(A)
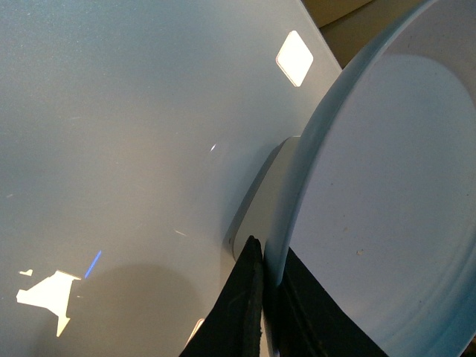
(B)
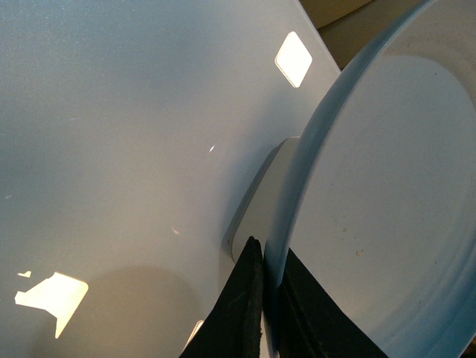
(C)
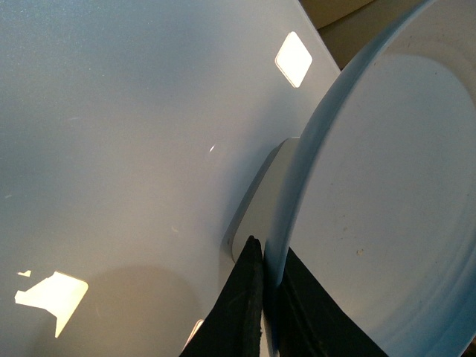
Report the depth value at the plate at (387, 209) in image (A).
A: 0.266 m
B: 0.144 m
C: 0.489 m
B: 0.144 m
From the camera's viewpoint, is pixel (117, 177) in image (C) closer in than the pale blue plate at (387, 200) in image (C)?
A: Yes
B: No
B: No
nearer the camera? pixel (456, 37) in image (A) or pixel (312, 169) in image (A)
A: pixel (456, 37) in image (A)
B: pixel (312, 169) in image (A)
B: pixel (312, 169) in image (A)
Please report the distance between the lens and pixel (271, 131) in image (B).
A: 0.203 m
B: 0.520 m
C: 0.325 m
B: 0.520 m
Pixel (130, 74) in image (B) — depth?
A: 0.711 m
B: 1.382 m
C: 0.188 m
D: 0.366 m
D: 0.366 m
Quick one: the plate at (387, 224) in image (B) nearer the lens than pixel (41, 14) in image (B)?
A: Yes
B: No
A: Yes
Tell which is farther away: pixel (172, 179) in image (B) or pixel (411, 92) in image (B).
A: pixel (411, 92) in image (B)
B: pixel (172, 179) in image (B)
B: pixel (172, 179) in image (B)
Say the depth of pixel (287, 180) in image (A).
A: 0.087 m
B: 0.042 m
A: 0.087 m
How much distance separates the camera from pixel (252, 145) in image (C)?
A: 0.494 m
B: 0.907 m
A: 0.494 m
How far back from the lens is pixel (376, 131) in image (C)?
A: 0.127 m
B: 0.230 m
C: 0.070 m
A: 0.127 m
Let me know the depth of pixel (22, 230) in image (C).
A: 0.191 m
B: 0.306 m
B: 0.306 m
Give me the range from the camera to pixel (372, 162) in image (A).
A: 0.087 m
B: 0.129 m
B: 0.129 m
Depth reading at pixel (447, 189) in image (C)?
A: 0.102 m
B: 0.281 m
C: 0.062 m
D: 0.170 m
D: 0.170 m
